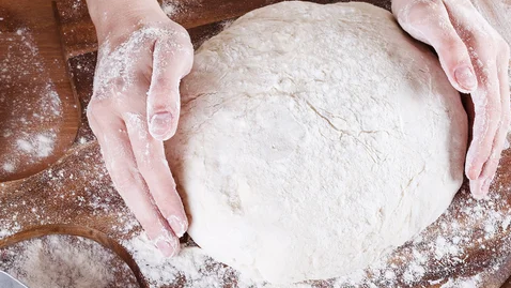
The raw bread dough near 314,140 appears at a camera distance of 70 cm.
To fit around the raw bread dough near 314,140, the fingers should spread 20 cm.
